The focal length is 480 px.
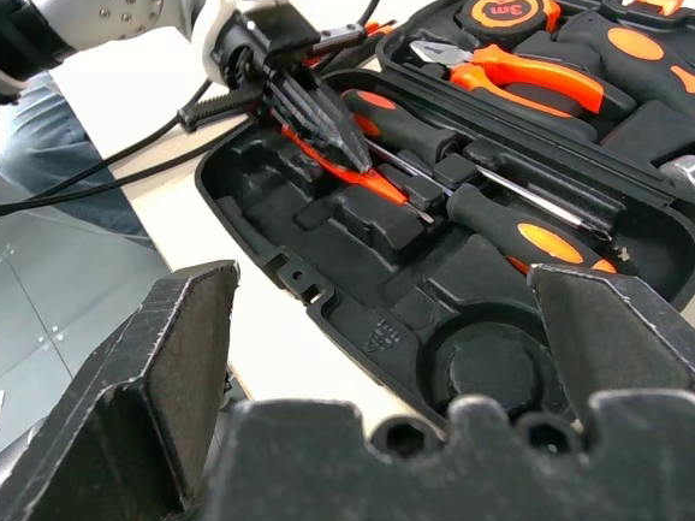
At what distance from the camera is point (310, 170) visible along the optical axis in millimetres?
276

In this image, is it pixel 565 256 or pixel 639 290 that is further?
pixel 565 256

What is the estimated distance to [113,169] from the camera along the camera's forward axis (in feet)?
1.163

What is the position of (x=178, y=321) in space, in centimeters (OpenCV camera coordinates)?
(-2.4, 0.9, 6.9)

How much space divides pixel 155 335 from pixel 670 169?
0.785 ft

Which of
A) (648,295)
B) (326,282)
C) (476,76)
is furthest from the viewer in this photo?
(476,76)

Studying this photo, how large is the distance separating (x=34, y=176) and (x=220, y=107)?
33.97 inches

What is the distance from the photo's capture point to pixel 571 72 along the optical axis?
26.7cm

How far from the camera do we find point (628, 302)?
0.229 ft

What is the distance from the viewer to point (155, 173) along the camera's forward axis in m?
0.338

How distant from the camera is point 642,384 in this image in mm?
66

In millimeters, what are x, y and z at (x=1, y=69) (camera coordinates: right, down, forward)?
(-195, -108, 268)

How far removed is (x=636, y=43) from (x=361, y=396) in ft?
0.814

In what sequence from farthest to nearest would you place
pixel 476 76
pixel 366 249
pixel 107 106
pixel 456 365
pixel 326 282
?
pixel 107 106 → pixel 476 76 → pixel 366 249 → pixel 326 282 → pixel 456 365

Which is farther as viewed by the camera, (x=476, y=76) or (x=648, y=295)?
(x=476, y=76)

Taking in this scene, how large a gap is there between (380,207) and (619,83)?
15.4 centimetres

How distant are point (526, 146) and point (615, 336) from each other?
18.9 centimetres

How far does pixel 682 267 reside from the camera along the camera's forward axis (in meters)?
0.185

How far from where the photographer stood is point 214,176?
0.287 m

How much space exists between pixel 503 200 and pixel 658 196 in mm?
67

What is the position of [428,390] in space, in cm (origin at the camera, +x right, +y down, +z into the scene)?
(3.1, 5.0, 18.2)

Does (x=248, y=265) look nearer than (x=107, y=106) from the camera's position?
Yes

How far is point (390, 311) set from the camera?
21.2 cm
